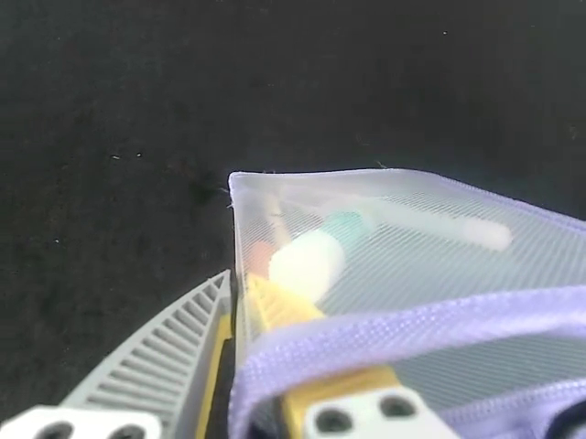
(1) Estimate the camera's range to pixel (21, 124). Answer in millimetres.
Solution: 230 mm
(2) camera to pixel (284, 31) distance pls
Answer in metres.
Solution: 0.255 m
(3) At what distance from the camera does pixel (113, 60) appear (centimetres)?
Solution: 24.1 cm
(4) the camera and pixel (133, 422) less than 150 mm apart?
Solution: yes
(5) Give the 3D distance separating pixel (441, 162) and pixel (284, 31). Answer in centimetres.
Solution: 13.0 cm
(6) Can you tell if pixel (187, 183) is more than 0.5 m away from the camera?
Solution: no
